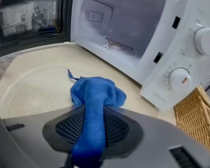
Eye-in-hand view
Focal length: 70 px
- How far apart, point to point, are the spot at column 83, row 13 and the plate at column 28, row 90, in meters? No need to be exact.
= 0.36
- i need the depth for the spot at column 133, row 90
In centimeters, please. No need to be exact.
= 20
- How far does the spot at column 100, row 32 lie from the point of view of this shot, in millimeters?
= 344
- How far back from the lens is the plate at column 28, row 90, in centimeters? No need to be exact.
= 10
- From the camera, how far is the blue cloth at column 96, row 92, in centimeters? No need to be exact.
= 11
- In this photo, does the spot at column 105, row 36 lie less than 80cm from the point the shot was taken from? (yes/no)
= Yes
